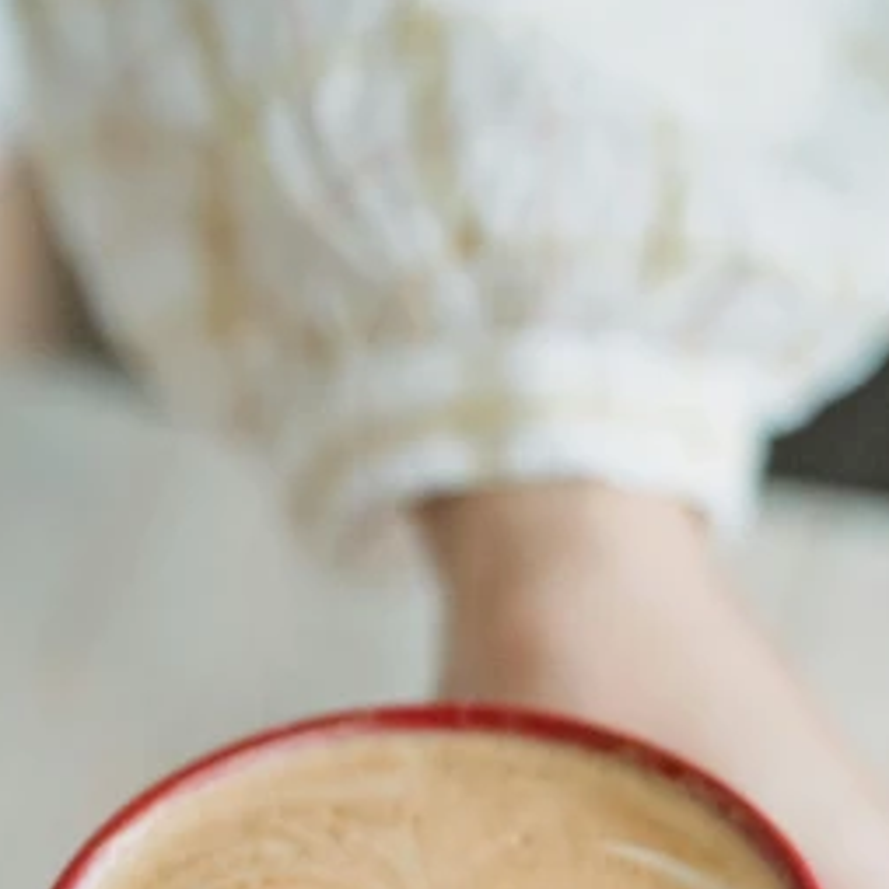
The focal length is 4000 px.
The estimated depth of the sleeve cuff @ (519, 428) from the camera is 0.64 metres.
